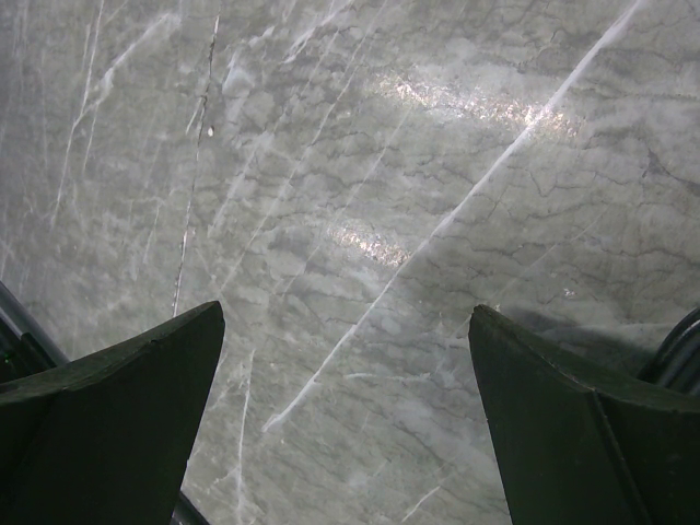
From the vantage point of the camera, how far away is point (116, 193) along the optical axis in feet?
1.030

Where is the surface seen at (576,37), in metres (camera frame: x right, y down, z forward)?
(0.070, -0.071, 0.136)

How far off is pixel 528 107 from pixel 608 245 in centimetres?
5.3

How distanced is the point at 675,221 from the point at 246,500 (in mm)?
271

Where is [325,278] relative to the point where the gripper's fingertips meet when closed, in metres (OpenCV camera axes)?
(-0.011, -0.010, 0.059)

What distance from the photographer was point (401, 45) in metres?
0.171

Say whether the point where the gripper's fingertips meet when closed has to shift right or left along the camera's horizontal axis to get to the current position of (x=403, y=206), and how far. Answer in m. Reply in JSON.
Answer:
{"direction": "right", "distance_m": 0.024}

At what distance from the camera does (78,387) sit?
0.252 feet

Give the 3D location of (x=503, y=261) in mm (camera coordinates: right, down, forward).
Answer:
(54, 1, 158)

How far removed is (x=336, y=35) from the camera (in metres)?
0.188

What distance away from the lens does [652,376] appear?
13.0cm

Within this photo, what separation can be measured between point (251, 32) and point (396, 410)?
0.199 metres

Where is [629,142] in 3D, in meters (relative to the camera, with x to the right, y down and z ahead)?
(0.084, -0.036, 0.131)

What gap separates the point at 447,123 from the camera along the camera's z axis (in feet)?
0.537

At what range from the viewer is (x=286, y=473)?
0.798 ft

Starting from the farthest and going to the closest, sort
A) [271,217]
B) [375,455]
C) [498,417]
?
1. [271,217]
2. [375,455]
3. [498,417]

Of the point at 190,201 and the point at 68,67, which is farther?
the point at 68,67

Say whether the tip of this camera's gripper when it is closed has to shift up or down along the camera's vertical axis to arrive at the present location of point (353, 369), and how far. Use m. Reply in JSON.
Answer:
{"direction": "down", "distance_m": 0.033}

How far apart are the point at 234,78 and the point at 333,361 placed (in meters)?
0.157

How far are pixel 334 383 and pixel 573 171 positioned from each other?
0.143 metres

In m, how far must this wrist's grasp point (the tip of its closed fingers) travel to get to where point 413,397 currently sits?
0.064

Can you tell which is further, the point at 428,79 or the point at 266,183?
the point at 266,183

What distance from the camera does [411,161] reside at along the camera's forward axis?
17.4 cm

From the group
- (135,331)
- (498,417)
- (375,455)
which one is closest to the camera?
(498,417)

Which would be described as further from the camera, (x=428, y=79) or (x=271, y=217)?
(x=271, y=217)

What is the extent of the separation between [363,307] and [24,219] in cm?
41.2

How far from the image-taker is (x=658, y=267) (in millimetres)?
131
